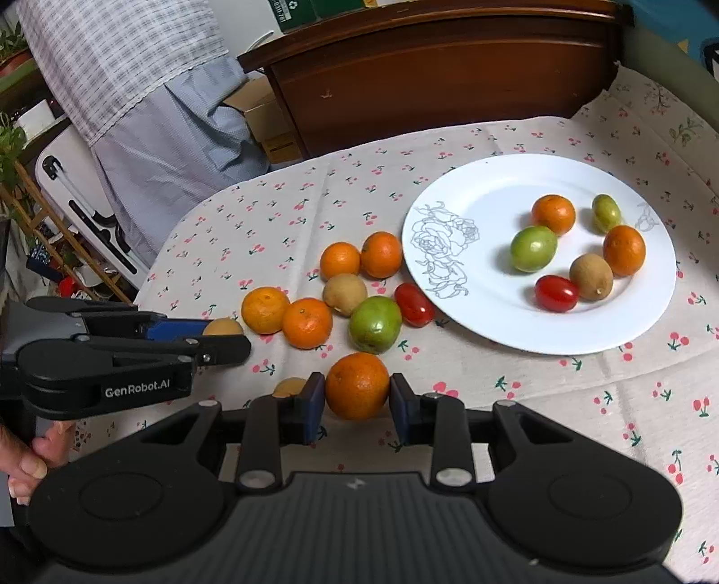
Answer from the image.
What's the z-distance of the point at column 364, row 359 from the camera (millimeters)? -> I'd estimate 141 millimeters.
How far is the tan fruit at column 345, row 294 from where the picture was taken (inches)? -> That's 8.1 inches.
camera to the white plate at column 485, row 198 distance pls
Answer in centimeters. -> Estimated at 24.7 centimeters.
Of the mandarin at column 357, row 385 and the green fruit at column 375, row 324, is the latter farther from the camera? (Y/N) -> Y
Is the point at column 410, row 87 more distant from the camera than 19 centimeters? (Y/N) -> Y
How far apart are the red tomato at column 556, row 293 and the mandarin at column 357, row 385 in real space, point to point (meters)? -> roughly 0.119 meters
